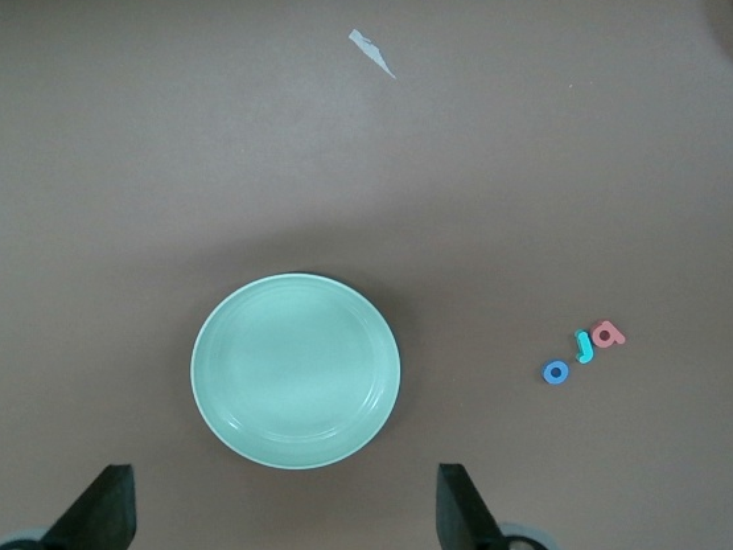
The distance between the camera and the green plate comes out to 507 mm.
Side to side, the width of the green plate is about 198 mm.
